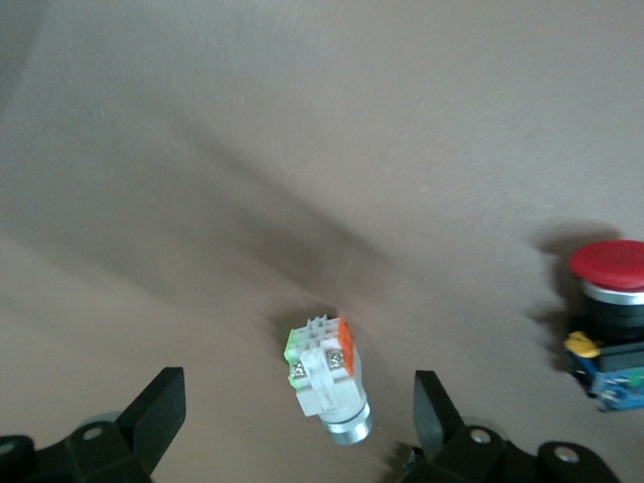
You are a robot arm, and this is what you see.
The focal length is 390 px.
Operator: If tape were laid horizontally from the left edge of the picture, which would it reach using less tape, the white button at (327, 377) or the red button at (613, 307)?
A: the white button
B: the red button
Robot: A
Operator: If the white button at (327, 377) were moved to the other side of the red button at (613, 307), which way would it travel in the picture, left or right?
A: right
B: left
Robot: A
